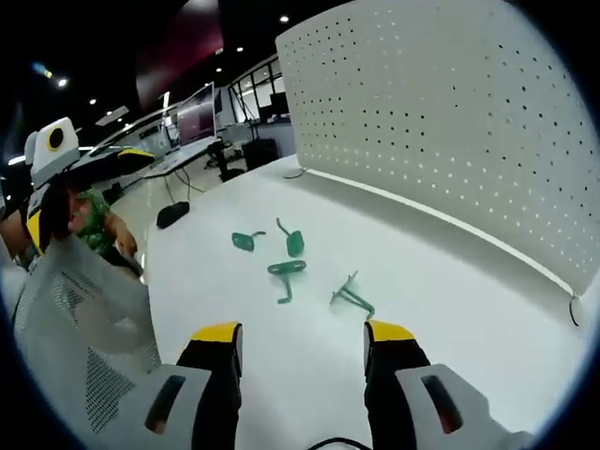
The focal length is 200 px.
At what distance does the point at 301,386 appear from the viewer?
0.413ft

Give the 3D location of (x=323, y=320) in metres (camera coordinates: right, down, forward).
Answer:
(0.020, 0.085, 0.176)

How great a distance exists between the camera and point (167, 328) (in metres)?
0.180

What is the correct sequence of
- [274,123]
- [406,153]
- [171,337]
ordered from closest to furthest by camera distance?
[171,337] < [406,153] < [274,123]

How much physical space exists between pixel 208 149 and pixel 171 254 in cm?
47.4

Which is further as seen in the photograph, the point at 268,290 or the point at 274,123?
the point at 274,123

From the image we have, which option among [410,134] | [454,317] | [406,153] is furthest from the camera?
[406,153]

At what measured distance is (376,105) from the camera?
25.5 cm

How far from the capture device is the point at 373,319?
167 millimetres

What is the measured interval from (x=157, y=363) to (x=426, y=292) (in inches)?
12.39

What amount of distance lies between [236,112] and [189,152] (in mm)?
5676

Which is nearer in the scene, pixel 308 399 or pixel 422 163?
pixel 308 399

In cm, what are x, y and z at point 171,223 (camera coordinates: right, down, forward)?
(-31.6, -1.9, 39.9)

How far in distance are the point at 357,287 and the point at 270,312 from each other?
96 mm

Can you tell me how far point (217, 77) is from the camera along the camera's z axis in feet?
13.350

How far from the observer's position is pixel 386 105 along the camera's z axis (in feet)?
0.794

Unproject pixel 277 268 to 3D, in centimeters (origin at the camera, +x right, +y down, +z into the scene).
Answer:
(-3.0, 4.2, 22.2)

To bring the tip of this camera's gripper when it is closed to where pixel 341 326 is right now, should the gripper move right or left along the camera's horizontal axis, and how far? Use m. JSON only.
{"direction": "right", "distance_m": 0.025}

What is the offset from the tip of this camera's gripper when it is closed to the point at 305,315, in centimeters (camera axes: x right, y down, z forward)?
(-0.9, 2.8, 5.7)

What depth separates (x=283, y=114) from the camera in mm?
2552

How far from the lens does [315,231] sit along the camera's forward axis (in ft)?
0.958

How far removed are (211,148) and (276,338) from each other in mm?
688

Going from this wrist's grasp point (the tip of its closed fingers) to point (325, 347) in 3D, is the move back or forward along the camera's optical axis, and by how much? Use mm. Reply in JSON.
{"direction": "forward", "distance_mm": 26}

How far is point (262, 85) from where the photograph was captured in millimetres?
4366

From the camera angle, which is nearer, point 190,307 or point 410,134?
point 190,307

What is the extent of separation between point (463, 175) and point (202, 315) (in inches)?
15.20

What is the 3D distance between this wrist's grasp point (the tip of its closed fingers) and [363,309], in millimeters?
72
